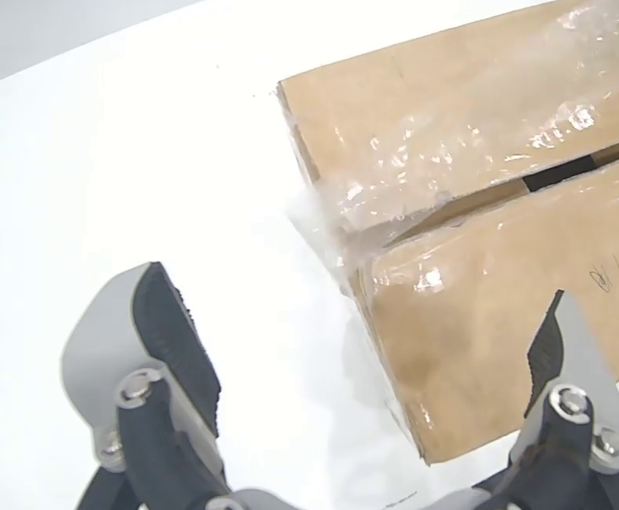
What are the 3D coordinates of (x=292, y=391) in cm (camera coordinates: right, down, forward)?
(-1.6, 13.0, 35.4)

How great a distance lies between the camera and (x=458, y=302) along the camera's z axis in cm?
19.6

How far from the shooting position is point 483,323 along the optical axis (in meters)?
0.194

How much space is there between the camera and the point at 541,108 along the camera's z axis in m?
0.210

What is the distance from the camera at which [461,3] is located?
0.434 metres

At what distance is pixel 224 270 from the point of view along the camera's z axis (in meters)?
0.385

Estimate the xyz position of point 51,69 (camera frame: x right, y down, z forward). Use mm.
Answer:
(-288, -207, 453)

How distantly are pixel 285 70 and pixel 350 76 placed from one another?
0.222 metres

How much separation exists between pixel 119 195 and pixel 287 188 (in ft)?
0.563

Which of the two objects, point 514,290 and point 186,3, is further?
point 186,3

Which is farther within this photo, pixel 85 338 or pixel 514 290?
pixel 514 290

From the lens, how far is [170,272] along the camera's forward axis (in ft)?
1.277

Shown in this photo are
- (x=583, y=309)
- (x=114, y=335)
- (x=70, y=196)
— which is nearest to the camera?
(x=114, y=335)

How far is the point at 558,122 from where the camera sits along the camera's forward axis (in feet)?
0.681

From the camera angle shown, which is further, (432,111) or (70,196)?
(70,196)

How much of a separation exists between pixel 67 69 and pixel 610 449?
1.857 ft

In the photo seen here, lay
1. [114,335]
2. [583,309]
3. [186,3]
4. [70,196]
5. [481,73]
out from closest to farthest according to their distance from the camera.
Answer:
1. [114,335]
2. [583,309]
3. [481,73]
4. [70,196]
5. [186,3]

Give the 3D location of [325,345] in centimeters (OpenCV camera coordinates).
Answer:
(1.5, 8.7, 36.1)

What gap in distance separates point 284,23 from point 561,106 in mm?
343

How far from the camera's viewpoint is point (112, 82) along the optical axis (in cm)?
44.3

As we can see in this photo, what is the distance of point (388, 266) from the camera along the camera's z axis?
201 millimetres

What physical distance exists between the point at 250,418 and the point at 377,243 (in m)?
0.234

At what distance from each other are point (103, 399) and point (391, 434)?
1.023 feet
